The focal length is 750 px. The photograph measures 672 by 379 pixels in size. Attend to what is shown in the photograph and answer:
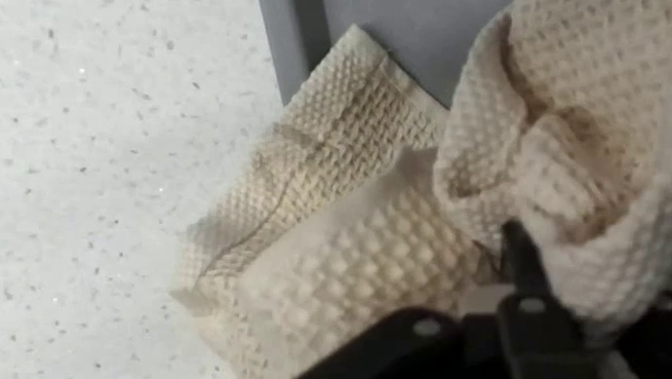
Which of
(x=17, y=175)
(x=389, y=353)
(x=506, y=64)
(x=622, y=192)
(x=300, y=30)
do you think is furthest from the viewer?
(x=17, y=175)

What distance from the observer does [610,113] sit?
5.66 inches

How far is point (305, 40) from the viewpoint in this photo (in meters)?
0.26

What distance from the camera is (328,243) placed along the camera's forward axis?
16.4 centimetres

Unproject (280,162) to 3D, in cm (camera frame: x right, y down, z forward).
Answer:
(-1.9, -0.9, 26.3)

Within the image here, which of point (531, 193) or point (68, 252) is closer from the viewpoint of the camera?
point (531, 193)

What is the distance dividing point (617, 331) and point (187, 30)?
197 millimetres

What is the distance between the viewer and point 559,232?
0.445 feet

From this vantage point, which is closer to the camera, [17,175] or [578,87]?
[578,87]

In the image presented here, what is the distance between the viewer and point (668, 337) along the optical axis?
11.2 cm

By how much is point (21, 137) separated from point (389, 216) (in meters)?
0.18

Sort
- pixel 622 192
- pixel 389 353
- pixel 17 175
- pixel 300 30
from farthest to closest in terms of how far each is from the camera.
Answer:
1. pixel 17 175
2. pixel 300 30
3. pixel 622 192
4. pixel 389 353

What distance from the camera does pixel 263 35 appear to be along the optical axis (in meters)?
0.27

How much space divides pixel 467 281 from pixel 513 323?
3.6 cm

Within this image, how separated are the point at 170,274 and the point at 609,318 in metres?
0.21

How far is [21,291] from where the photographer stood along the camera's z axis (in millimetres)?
311

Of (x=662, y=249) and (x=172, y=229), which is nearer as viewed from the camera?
(x=662, y=249)

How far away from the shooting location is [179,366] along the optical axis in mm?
321

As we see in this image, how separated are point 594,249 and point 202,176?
19.3 centimetres

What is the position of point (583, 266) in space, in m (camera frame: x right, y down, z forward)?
(0.042, 0.013, 0.125)

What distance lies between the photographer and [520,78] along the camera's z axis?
0.16m

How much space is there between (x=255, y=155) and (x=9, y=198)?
0.325ft

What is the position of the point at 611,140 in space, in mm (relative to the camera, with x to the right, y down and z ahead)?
(54, -10, 143)
